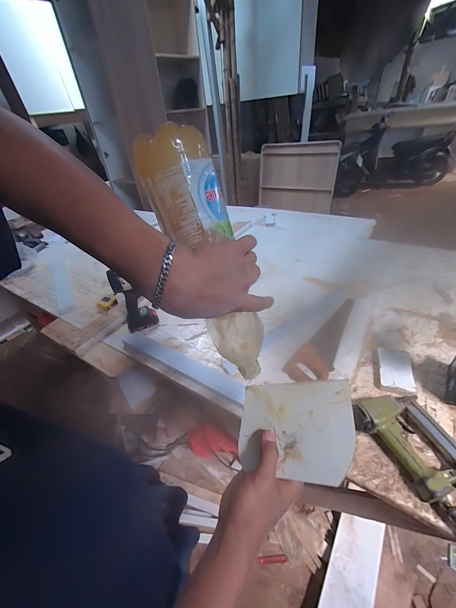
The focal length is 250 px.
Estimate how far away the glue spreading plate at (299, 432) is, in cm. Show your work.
Opposite edges: (239, 432), (356, 432)
Real size ≈ 15.6 cm
Size in the image = 356 − 239 = 117 px
Distance = focal length × real size / size in the image = 250 × 15.6 / 117 = 33.3 cm
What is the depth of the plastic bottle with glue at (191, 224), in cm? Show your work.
Opposite edges: (159, 126), (256, 377)
Real size ≈ 35.3 cm
Size in the image = √((256 − 159)² + (377 − 126)²) = 269 px
Distance = focal length × real size / size in the image = 250 × 35.3 / 269 = 32.8 cm
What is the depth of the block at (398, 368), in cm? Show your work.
Opposite edges: (396, 350), (396, 394)
Real size ≈ 12.3 cm
Size in the image = 394 − 350 = 44 px
Distance = focal length × real size / size in the image = 250 × 12.3 / 44 = 69.9 cm
